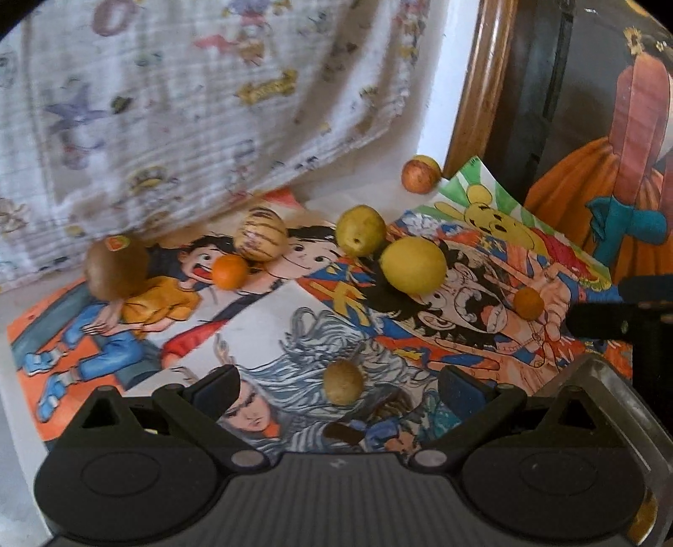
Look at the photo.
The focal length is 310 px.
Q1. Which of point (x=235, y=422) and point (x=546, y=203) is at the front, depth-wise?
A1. point (x=235, y=422)

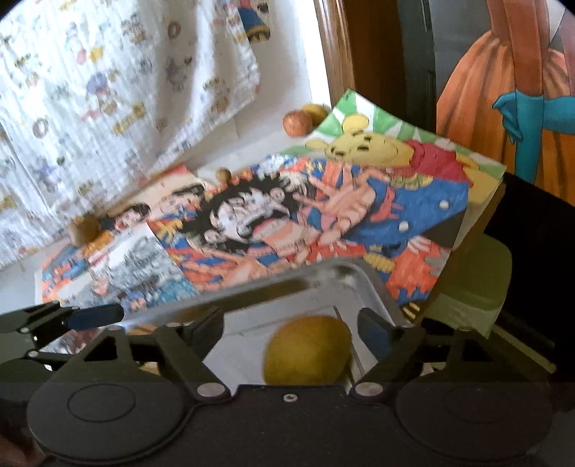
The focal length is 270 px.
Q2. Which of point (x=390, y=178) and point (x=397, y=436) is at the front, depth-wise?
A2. point (x=397, y=436)

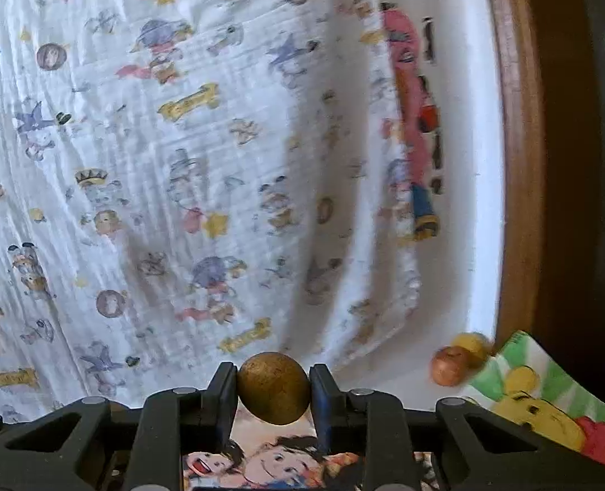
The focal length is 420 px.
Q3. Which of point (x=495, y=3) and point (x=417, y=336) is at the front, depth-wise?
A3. point (x=495, y=3)

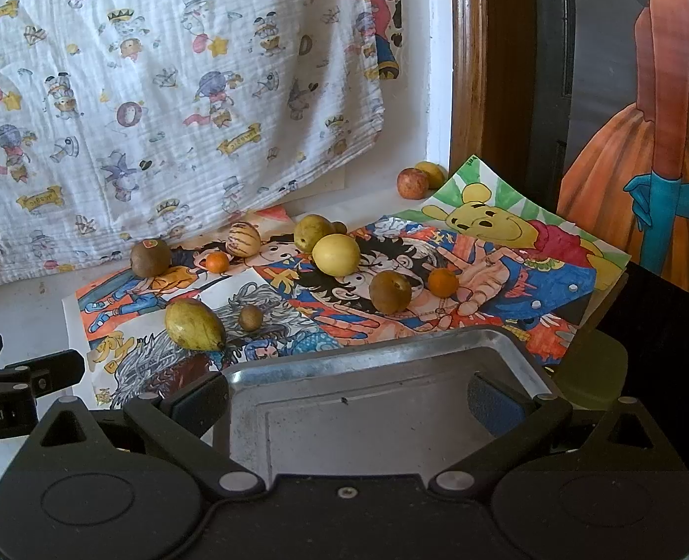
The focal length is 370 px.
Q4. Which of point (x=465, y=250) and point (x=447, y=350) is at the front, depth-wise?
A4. point (x=447, y=350)

